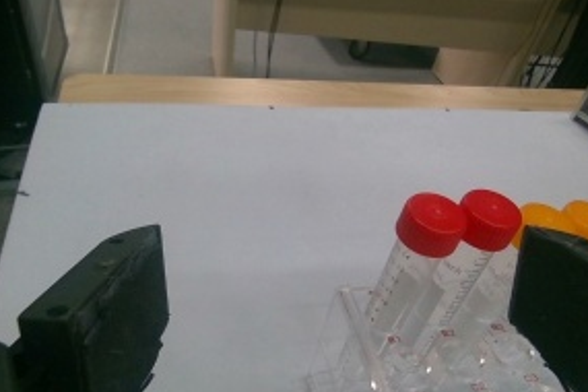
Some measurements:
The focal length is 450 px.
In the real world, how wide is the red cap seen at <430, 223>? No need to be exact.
2 centimeters
